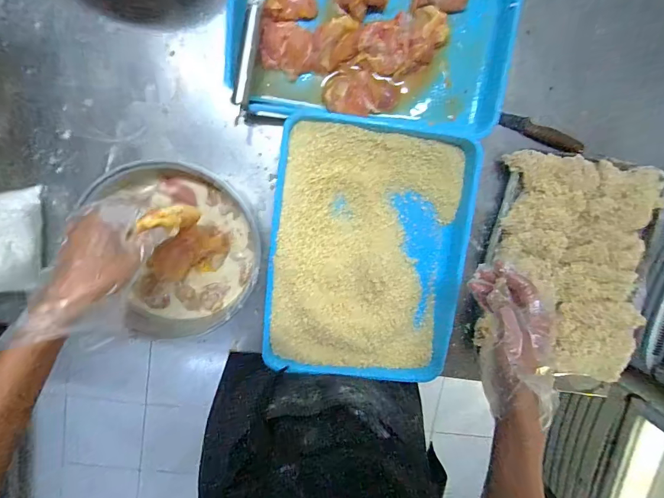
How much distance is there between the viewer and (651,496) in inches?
55.36

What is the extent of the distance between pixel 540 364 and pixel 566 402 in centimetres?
149.2

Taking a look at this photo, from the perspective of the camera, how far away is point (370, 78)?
22.66 inches

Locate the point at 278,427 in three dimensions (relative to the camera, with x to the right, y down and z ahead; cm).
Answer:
(-6.8, 23.3, 49.5)

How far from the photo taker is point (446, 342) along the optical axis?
636 mm

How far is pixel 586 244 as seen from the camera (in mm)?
622

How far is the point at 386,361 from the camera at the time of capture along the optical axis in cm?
64.7

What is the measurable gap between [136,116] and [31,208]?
20.3 cm

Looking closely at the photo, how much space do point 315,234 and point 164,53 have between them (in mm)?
365

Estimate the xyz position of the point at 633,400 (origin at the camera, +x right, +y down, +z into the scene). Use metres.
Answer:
(1.200, 0.601, 1.451)

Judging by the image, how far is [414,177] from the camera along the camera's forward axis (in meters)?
0.60

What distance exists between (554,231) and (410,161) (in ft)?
0.89

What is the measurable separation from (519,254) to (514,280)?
0.685 feet

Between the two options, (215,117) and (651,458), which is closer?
(215,117)

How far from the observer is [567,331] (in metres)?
0.63

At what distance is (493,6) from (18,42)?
70.3cm

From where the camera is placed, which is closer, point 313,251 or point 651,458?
point 313,251

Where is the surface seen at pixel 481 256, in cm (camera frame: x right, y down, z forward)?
(26.5, 1.4, 65.4)

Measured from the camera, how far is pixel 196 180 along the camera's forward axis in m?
0.53

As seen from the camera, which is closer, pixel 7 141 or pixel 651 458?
pixel 7 141

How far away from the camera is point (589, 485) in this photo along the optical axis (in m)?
1.51
